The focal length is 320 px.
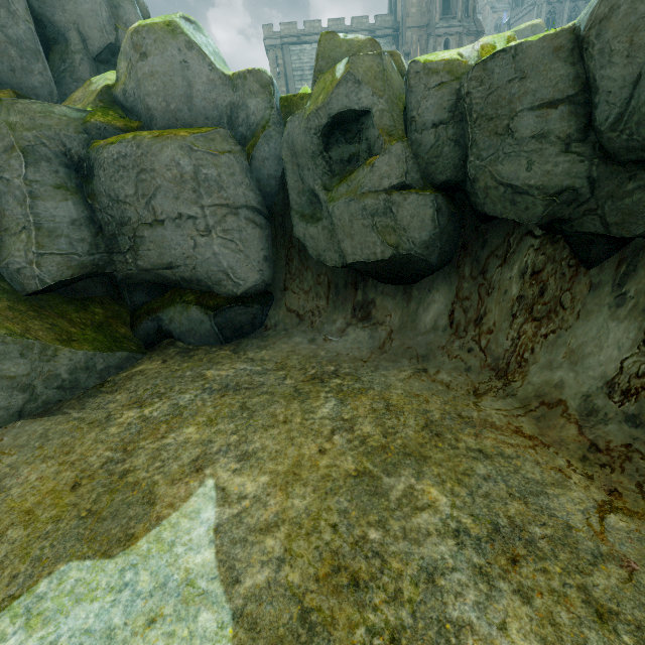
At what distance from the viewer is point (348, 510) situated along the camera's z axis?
4.58 meters

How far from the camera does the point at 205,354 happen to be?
948 centimetres

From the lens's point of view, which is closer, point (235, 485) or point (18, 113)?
point (235, 485)

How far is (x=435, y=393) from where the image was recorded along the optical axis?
6.78 m

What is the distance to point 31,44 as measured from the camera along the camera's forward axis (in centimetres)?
1048

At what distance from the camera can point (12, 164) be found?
25.6ft

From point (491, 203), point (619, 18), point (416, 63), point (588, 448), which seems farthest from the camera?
point (416, 63)

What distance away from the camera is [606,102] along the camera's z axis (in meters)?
4.35

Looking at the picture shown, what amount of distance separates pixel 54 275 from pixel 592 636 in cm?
1160

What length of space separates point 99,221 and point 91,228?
0.33 meters

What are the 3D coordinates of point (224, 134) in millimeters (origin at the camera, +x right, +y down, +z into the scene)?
(-2795, -5345, 9172)

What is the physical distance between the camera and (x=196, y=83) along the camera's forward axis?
29.8ft

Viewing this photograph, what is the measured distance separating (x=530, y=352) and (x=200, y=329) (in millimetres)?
8640

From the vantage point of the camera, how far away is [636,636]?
311 cm

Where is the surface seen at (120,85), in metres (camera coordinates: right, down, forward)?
(-5.72, -6.72, 9.13)

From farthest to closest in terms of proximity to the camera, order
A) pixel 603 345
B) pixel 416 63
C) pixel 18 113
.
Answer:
pixel 18 113, pixel 416 63, pixel 603 345

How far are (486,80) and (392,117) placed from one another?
2.22 meters

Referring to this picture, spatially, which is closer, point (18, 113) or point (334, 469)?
point (334, 469)

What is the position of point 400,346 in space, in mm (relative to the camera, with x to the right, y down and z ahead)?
(2036, 617, 8406)

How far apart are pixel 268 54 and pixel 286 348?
47465 millimetres

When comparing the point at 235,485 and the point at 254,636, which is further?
the point at 235,485

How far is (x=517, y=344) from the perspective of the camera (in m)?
6.64

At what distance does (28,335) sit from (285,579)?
7966mm
